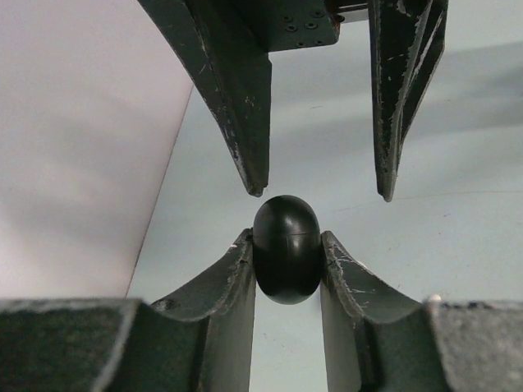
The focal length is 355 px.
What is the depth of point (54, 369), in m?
0.03
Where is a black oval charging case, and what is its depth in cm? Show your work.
Location: (287, 248)
Edges: (280, 196), (293, 303)
Size in pixels = √((293 - 280)² + (303 - 196)²) = 108 px
Real size ≈ 3.9 cm
Distance = focal length · real size / size in pixels = 355 · 3.9 / 108 = 12.8 cm
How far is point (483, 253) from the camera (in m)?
0.41
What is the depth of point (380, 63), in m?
0.12
